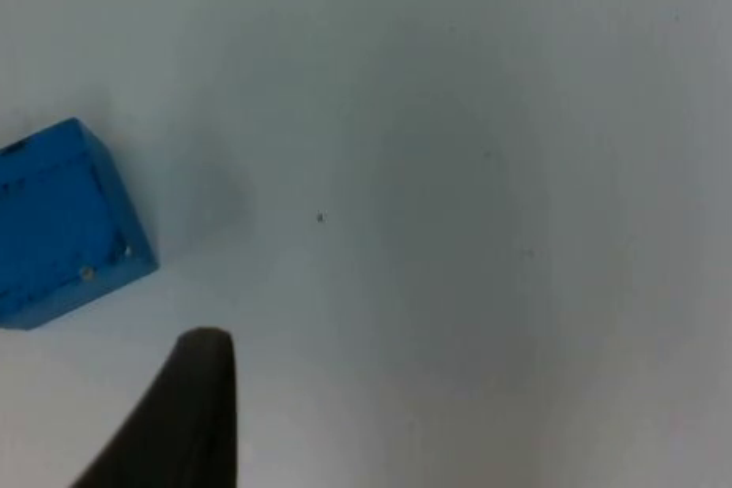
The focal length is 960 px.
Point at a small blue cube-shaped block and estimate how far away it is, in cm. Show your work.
Position in the image: (41, 220)
Edge pixels: (6, 148), (76, 307)
Span in the image = √((76 - 6)² + (307 - 148)²) = 174 px
Real span ≈ 5.9 cm
Distance = focal length × real span / span in the image = 960 × 5.9 / 174 = 32.6 cm
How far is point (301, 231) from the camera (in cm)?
34.6
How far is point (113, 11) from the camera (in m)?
0.369
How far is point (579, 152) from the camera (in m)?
0.347
